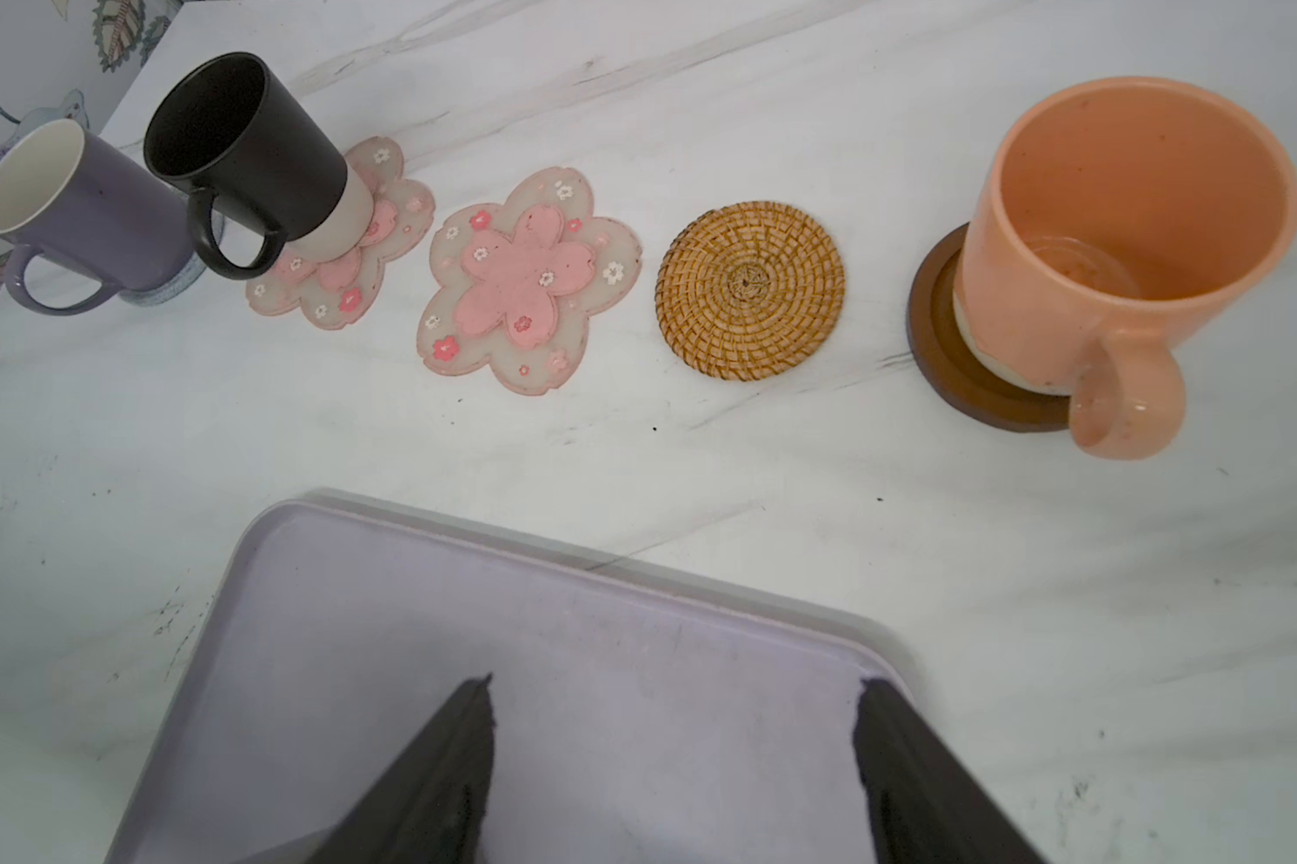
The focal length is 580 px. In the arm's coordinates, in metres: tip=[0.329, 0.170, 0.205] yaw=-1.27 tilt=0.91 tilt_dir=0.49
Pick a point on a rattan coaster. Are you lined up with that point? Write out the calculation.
Rattan coaster: pixel (753, 266)
Going straight down, the gripper lands at: (772, 691)
Gap right in the image: about 0.001 m
Gap up in the image: about 0.207 m
Image right, in the arm's axes = (cos(yaw), sin(yaw)) = (cos(-1.27), sin(-1.27)) = (0.296, -0.955)
Image up, in the arm's axes = (-sin(yaw), cos(yaw)) = (0.955, 0.296)
Move = gap right * image right + gap up * image up = 0.001 * (0.296, -0.955) + 0.207 * (0.955, 0.296) = (0.198, 0.060) m
New position = tip + move = (0.329, 0.170) + (0.198, 0.060) = (0.527, 0.230) m
Length of the move = sqrt(0.198^2 + 0.060^2) = 0.207 m
Lined up (within 0.02 m)? 0.207 >= 0.02, so no
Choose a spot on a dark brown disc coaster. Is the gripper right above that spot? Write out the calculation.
Dark brown disc coaster: pixel (990, 400)
Going straight down, the gripper lands at: (772, 691)
Gap right in the image: about 0.110 m
Gap up in the image: about 0.118 m
Image right, in the arm's axes = (cos(yaw), sin(yaw)) = (cos(-1.27), sin(-1.27)) = (0.296, -0.955)
Image up, in the arm's axes = (-sin(yaw), cos(yaw)) = (0.955, 0.296)
Move = gap right * image right + gap up * image up = 0.110 * (0.296, -0.955) + 0.118 * (0.955, 0.296) = (0.145, -0.070) m
New position = tip + move = (0.329, 0.170) + (0.145, -0.070) = (0.474, 0.100) m
Length of the move = sqrt(0.145^2 + (-0.070)^2) = 0.161 m
Lined up (within 0.02 m)? 0.161 >= 0.02, so no
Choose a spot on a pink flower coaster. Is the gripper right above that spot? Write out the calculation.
Pink flower coaster: pixel (532, 262)
Going straight down, the gripper lands at: (772, 691)
Gap right in the image: about -0.140 m
Gap up in the image: about 0.233 m
Image right, in the arm's axes = (cos(yaw), sin(yaw)) = (cos(-1.27), sin(-1.27)) = (0.296, -0.955)
Image up, in the arm's axes = (-sin(yaw), cos(yaw)) = (0.955, 0.296)
Move = gap right * image right + gap up * image up = -0.140 * (0.296, -0.955) + 0.233 * (0.955, 0.296) = (0.181, 0.203) m
New position = tip + move = (0.329, 0.170) + (0.181, 0.203) = (0.510, 0.373) m
Length of the move = sqrt(0.181^2 + 0.203^2) = 0.272 m
Lined up (within 0.02 m)? 0.272 >= 0.02, so no
